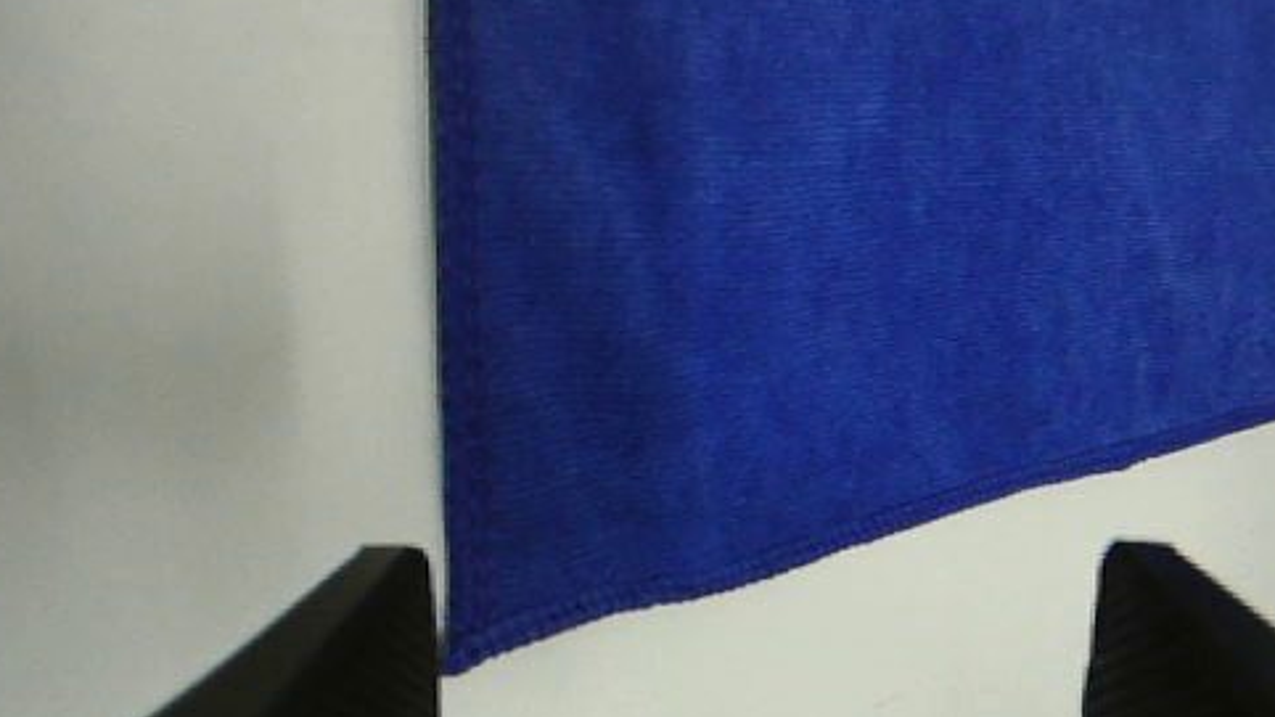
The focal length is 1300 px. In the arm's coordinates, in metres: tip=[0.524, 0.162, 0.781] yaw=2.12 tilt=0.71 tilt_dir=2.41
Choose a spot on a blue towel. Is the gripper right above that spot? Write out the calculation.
Blue towel: pixel (935, 93)
Where the gripper would land: (460, 480)
Error right in the picture ≈ 0.092 m
Error up in the picture ≈ 0.048 m
Picture right, in the arm's axes = (cos(yaw), sin(yaw)) = (cos(2.12), sin(2.12)) = (-0.522, 0.853)
Picture up, in the arm's axes = (-sin(yaw), cos(yaw)) = (-0.853, -0.522)
Move = error right × picture right + error up × picture up = 0.092 × (-0.522, 0.853) + 0.048 × (-0.853, -0.522) = (-0.089, 0.053) m
New position = tip + move = (0.524, 0.162) + (-0.089, 0.053) = (0.435, 0.215) m
Distance to move = √((-0.089)² + 0.053²) = 0.104 m
Lined up (within 0.02 m)? 0.104 ≥ 0.02, so no
